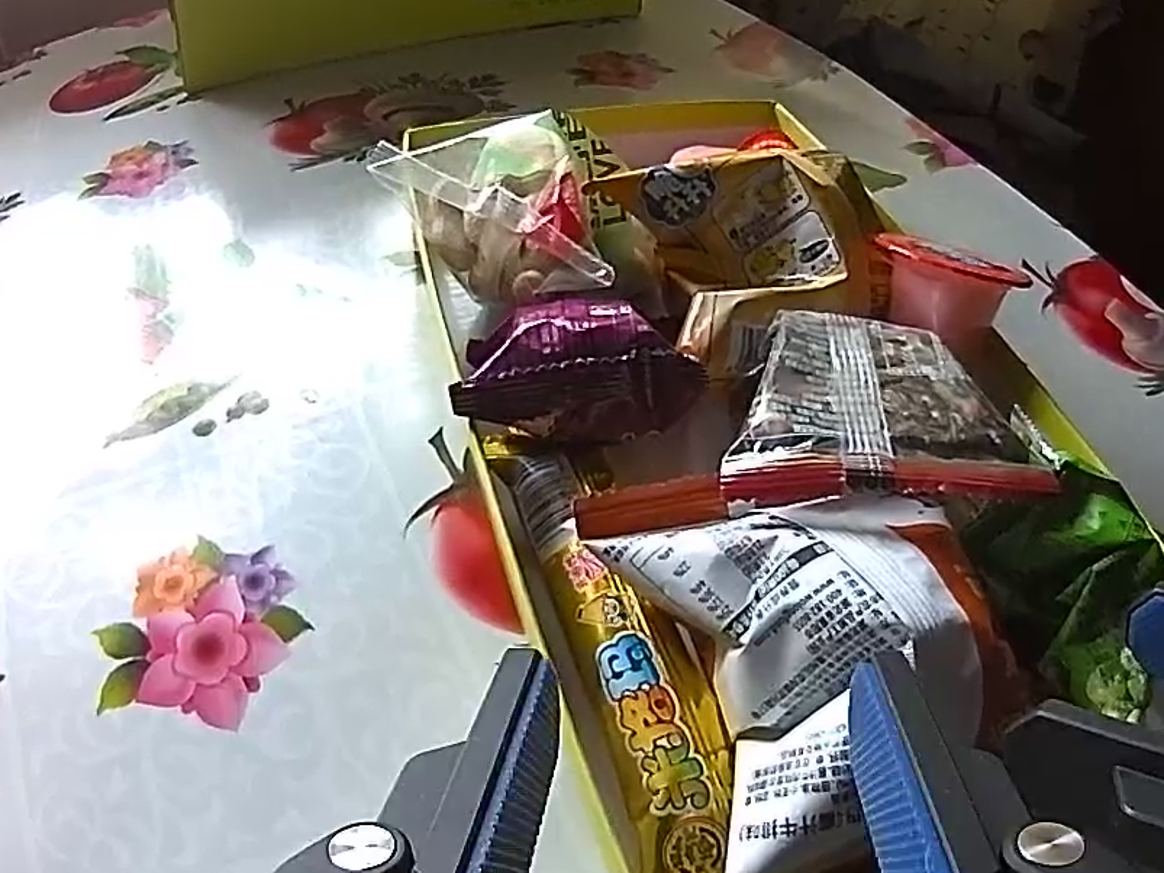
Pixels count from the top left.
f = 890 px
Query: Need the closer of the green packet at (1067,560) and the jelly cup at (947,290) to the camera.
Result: The green packet, I think.
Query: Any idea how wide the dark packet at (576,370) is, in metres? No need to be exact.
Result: About 0.04 metres across.
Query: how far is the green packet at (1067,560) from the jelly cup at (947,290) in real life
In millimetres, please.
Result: Looks like 92 millimetres.
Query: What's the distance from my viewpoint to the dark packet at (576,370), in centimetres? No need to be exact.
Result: It's 21 centimetres away.
